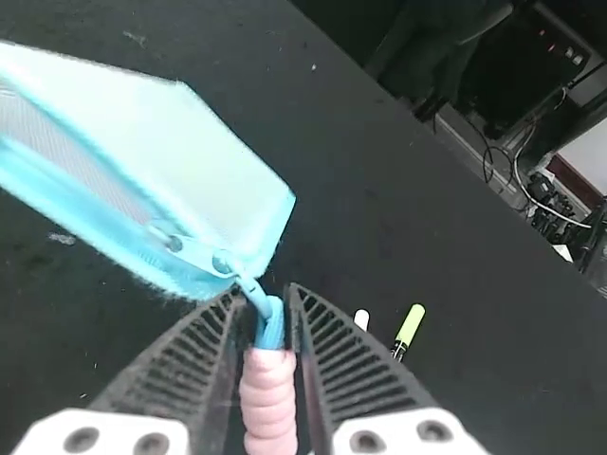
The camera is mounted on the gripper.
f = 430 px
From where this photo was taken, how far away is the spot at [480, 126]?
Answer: 1545 millimetres
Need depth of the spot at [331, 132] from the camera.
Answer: 433 millimetres
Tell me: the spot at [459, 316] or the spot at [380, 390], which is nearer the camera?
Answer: The spot at [380, 390]
